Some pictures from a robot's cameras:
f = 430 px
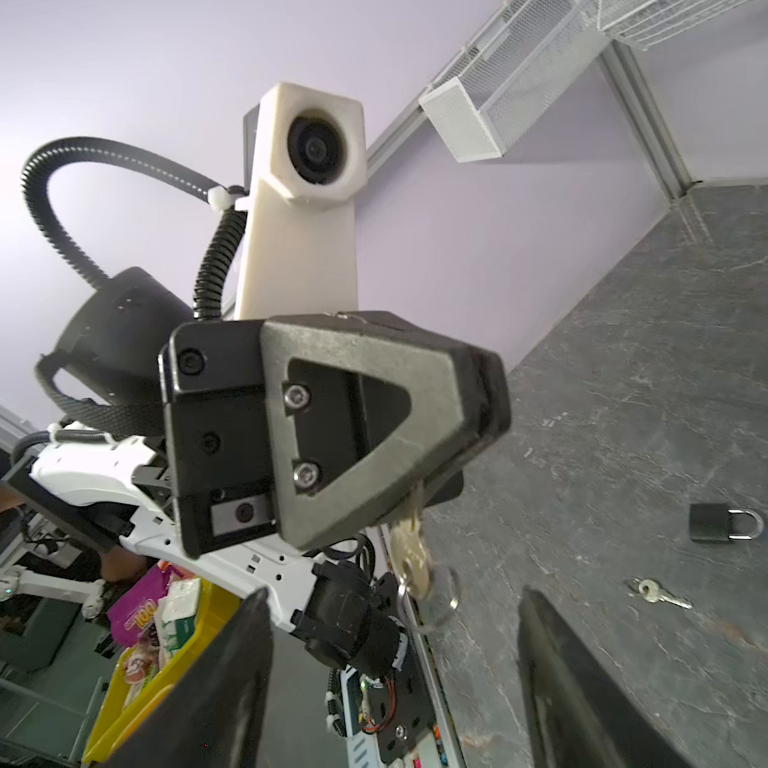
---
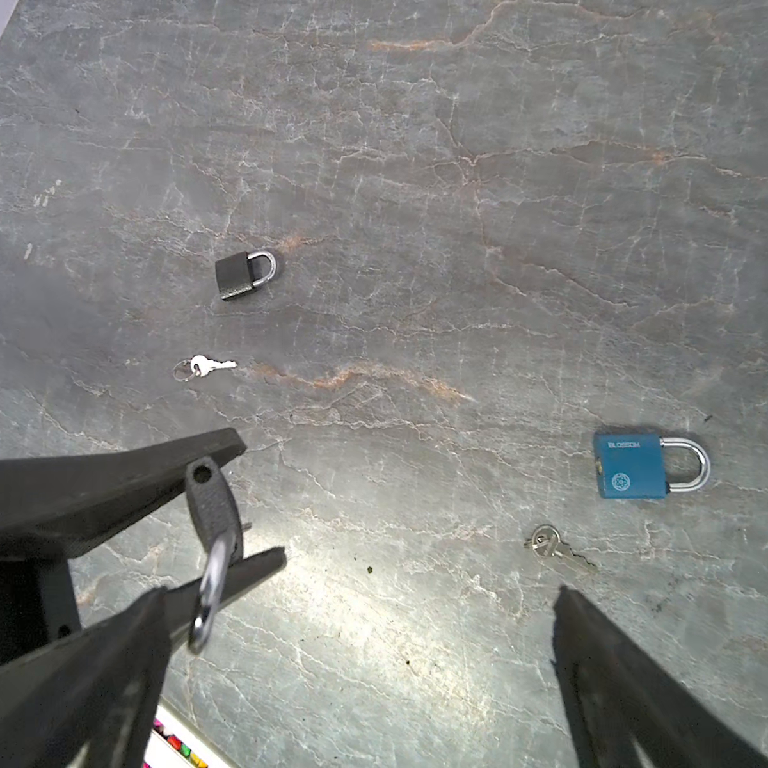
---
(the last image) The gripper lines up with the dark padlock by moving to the left.
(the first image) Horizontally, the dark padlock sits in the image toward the right.
